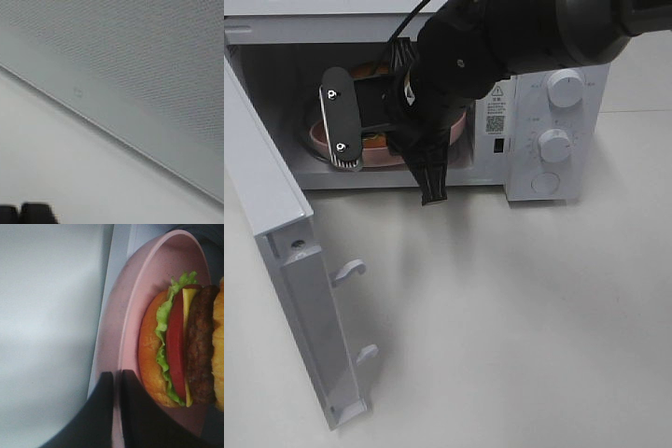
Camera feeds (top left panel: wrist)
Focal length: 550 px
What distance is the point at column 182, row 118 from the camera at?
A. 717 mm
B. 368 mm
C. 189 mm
B.
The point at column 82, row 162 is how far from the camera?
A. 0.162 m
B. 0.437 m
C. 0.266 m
B.
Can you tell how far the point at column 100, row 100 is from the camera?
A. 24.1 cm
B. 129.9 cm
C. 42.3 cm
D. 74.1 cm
C.
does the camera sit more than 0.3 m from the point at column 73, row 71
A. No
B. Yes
B.
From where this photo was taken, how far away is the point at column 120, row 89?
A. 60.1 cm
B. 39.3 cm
B.
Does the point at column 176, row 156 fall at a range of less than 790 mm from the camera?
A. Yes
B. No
A.
